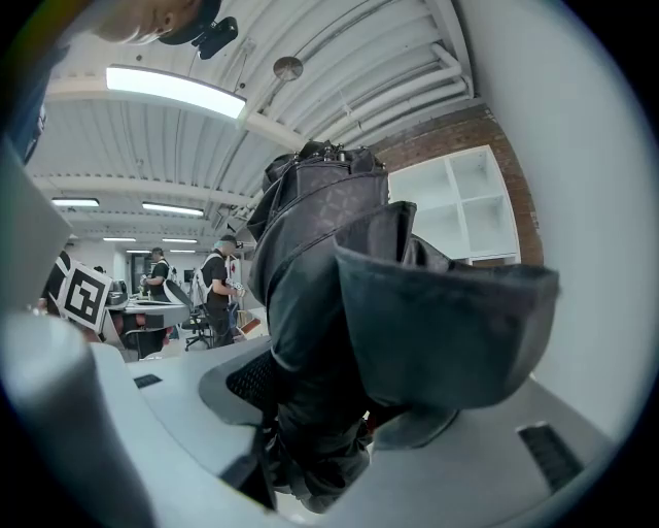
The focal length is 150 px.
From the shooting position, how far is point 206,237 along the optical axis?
12.338 ft

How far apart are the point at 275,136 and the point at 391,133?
1.215 metres

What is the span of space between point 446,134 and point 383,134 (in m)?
0.604

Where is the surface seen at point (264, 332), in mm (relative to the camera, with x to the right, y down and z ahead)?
(-852, 922, 1833)

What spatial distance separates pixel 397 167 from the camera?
4.062 ft

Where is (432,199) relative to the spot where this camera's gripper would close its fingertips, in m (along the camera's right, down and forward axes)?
(0.774, -0.514, 0.892)

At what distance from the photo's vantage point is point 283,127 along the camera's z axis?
140.4 centimetres

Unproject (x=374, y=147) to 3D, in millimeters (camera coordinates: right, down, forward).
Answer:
(461, -1181, 1389)

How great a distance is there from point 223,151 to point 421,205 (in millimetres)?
2429

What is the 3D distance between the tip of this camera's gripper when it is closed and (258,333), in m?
2.107

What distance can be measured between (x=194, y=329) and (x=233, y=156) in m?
2.809

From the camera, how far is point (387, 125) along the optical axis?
1.112 meters

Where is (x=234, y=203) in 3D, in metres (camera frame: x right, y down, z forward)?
(-1.912, -1.151, 2.735)

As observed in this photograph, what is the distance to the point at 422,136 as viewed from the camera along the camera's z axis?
1.055 metres

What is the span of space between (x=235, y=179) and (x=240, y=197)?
51.4 centimetres

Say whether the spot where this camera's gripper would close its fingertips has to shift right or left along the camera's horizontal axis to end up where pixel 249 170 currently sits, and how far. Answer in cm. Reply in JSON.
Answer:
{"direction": "left", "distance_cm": 127.5}

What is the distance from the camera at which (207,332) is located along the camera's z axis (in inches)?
89.57

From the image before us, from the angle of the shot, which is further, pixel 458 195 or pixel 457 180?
pixel 457 180

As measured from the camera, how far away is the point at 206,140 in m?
1.335

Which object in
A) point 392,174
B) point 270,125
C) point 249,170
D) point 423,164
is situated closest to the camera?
point 423,164

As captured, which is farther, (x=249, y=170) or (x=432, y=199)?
(x=249, y=170)

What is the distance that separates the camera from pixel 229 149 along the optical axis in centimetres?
157.2

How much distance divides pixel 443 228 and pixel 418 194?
12.90 inches

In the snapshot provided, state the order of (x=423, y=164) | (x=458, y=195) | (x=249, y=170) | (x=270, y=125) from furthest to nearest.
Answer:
(x=249, y=170), (x=270, y=125), (x=423, y=164), (x=458, y=195)

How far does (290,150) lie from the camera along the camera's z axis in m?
1.847

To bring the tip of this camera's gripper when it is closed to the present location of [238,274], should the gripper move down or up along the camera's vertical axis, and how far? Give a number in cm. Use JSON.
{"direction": "down", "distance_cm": 16.9}

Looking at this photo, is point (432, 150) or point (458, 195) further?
point (432, 150)
